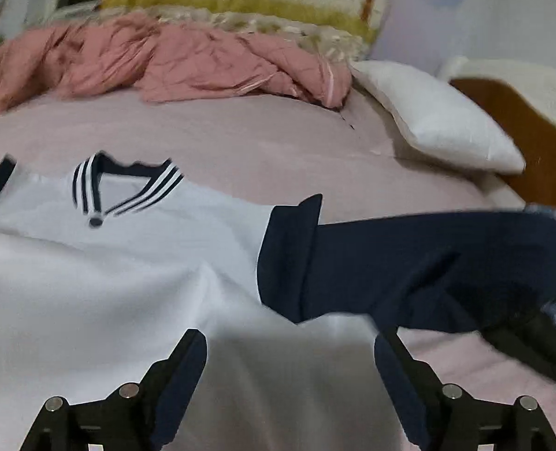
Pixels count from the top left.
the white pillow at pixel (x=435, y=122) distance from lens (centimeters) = 57.7
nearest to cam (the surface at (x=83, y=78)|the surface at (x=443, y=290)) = surface at (x=443, y=290)
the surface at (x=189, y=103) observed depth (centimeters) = 75.8
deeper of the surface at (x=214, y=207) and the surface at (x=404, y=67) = surface at (x=404, y=67)
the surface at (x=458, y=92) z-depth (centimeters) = 67.4
